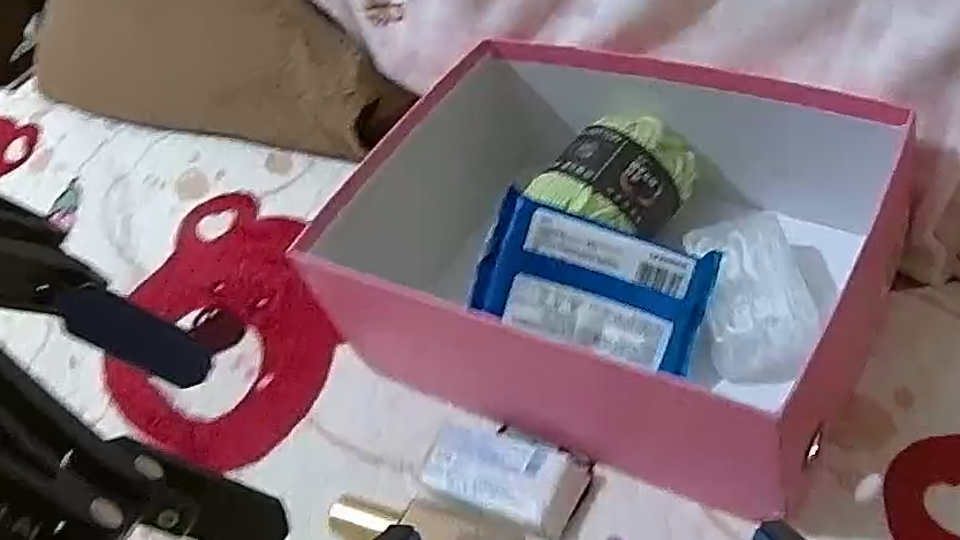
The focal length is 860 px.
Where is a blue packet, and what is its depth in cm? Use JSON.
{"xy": [595, 283], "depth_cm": 45.6}
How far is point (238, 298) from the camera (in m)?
0.582
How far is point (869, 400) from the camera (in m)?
0.436
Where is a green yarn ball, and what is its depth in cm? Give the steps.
Pixel: (629, 162)
Edges: (565, 148), (692, 195)
Apparent span = sqrt((692 - 565)**2 + (195 - 148)**2) = 135 px
Real span ~ 8.0 cm
Depth = focal length * real span / apparent span = 860 * 8.0 / 135 = 51.0 cm
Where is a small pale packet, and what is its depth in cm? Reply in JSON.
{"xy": [496, 470], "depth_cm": 43.6}
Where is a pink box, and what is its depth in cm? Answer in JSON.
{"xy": [550, 374], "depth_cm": 39.1}
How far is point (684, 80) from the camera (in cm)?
47.6
